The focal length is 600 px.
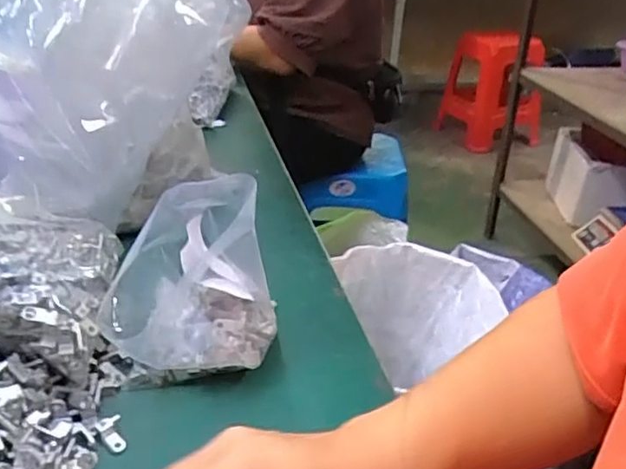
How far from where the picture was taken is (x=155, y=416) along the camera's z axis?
0.408 m

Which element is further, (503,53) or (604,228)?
(503,53)

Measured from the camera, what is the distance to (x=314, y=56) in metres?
1.011

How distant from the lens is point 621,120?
1.442m

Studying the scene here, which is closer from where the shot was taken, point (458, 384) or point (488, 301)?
point (458, 384)

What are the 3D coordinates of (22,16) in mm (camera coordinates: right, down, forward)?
(-208, -156, 423)

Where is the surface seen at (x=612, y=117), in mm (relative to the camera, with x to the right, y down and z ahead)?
(725, -284, 1445)

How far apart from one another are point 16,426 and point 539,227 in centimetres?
169.6

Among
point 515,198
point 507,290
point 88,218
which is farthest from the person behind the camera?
point 515,198

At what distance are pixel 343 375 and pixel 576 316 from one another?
18.5cm

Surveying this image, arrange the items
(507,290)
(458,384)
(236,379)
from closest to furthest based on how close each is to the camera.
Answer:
(458,384), (236,379), (507,290)

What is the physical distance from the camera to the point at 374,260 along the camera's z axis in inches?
28.64

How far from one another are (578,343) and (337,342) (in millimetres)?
208

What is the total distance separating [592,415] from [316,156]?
95.2 cm

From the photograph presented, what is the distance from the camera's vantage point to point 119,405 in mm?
411

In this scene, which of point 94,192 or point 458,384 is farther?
point 94,192

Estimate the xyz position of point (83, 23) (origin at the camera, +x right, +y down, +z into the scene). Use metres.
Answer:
(-0.163, -0.150, 0.420)

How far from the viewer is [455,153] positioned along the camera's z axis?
7.256 feet

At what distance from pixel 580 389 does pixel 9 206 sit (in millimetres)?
421

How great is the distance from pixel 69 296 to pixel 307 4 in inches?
26.84

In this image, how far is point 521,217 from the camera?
71.43 inches

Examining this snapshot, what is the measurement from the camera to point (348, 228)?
838 millimetres

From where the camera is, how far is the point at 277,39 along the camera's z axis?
1000 mm
